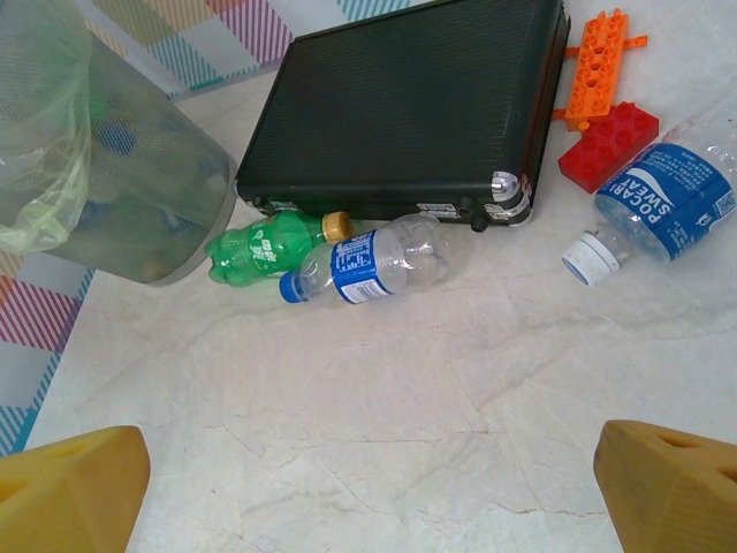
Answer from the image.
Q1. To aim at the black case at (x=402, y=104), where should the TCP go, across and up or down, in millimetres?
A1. 31 millimeters right, 35 millimeters up

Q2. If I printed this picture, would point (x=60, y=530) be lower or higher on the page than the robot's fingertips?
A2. lower

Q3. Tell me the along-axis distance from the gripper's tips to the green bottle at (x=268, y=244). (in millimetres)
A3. 323 millimeters

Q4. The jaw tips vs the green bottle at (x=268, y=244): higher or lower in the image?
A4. lower

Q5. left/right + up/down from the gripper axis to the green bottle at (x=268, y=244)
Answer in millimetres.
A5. 91 millimeters left, 86 millimeters down

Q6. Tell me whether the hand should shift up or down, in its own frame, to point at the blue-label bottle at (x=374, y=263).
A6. down

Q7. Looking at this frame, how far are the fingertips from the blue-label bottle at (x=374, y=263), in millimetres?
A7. 265 millimeters

